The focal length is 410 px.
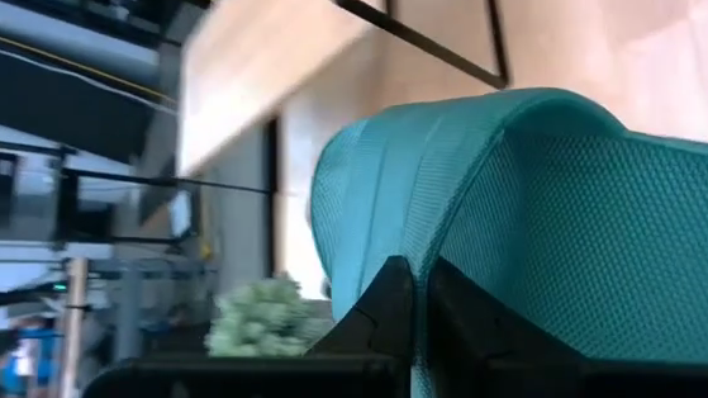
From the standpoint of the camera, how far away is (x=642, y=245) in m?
0.12

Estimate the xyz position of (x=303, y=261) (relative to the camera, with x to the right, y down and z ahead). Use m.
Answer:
(-0.069, 0.085, 0.560)

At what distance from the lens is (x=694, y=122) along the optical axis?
0.825ft

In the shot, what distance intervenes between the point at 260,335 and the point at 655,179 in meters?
0.35

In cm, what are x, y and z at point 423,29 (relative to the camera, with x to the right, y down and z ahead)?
(7.6, -18.3, 44.4)

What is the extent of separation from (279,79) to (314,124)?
217mm

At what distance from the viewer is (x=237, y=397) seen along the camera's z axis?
0.04 meters

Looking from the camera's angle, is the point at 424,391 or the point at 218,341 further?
the point at 218,341

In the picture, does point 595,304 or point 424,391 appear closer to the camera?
point 424,391

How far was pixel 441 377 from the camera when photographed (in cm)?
7.1

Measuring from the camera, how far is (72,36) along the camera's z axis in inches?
164.46

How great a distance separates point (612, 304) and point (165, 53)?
5.22 metres

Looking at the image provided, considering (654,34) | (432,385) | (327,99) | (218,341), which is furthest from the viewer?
(327,99)

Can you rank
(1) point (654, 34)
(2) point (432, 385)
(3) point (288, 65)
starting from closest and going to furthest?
(2) point (432, 385)
(1) point (654, 34)
(3) point (288, 65)

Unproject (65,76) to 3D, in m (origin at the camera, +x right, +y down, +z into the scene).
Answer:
(-2.772, -1.174, 3.998)

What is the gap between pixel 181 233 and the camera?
3.45 m

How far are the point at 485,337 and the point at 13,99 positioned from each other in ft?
16.02

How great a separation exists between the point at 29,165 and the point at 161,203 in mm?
1033

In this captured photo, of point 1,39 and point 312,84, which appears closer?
point 312,84

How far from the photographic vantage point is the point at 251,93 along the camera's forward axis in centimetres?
41.1

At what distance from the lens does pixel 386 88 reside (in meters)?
0.48

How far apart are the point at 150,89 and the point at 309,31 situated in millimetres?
4715

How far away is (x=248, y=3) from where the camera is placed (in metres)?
0.45
